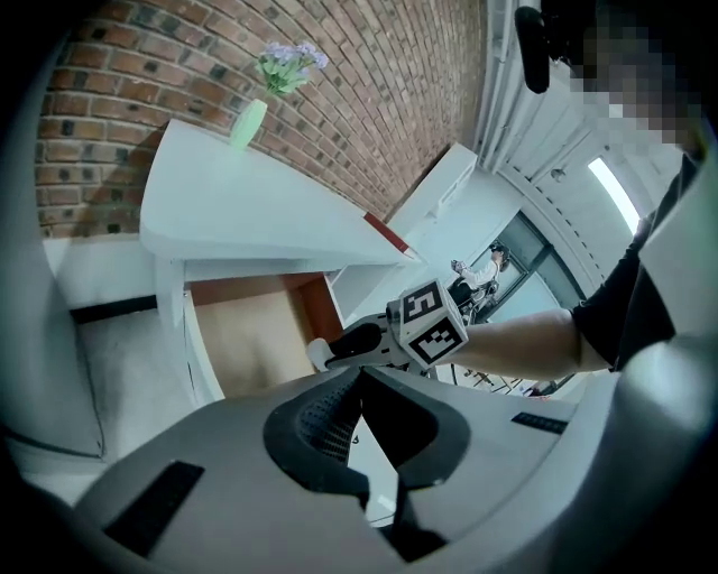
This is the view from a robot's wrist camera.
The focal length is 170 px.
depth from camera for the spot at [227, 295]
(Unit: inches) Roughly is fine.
10 inches.
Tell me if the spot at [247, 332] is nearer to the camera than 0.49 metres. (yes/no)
Yes.
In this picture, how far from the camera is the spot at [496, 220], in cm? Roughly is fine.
234 centimetres.
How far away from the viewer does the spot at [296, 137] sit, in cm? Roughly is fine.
56 centimetres.
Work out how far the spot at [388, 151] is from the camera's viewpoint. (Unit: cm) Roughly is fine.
101 centimetres.
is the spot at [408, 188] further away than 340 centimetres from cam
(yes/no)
No.
